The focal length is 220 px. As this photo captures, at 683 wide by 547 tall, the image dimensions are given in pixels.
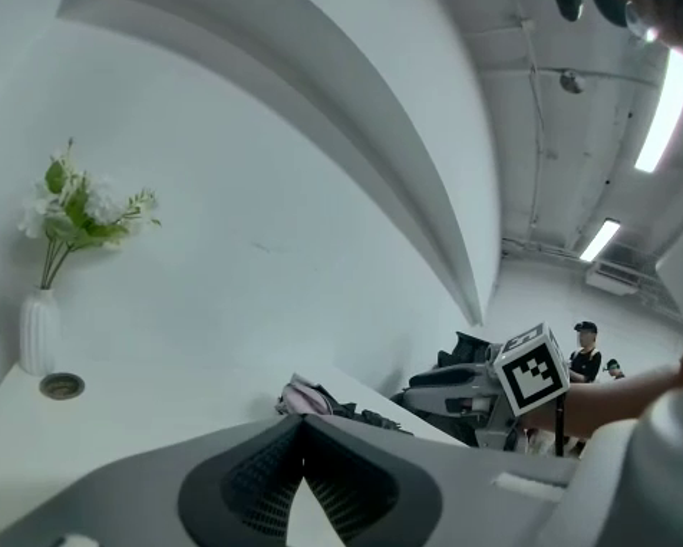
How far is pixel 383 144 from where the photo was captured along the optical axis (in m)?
0.65

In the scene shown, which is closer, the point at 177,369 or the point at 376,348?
the point at 177,369

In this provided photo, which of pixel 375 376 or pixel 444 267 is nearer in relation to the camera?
pixel 375 376

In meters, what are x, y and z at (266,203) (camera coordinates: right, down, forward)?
(-0.154, -0.153, 0.435)

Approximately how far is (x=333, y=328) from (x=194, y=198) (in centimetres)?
52.1

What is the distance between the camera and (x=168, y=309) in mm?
305

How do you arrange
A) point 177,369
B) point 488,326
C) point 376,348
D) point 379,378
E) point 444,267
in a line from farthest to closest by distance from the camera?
point 488,326 > point 444,267 > point 379,378 > point 376,348 > point 177,369

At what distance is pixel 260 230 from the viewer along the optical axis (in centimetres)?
43.5

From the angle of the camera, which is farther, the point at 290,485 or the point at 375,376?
the point at 375,376

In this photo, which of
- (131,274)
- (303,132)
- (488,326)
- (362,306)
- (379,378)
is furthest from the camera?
(488,326)

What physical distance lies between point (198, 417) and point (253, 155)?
0.48m

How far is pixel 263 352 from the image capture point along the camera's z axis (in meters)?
0.48

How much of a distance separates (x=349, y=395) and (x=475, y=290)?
183.2cm

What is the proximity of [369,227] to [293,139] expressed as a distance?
14.38 inches

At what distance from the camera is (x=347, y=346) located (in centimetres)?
75.6

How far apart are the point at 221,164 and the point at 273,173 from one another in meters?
0.11

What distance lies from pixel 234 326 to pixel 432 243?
111.5 cm

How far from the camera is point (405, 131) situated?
568 mm

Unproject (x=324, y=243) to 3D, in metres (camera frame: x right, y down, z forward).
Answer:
(-0.043, -0.081, 0.584)

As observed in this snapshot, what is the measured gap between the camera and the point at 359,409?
1.492ft

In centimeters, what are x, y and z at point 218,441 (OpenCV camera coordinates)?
(-4.6, 6.6, 6.0)

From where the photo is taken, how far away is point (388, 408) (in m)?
0.52

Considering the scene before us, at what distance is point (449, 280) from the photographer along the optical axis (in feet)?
5.38
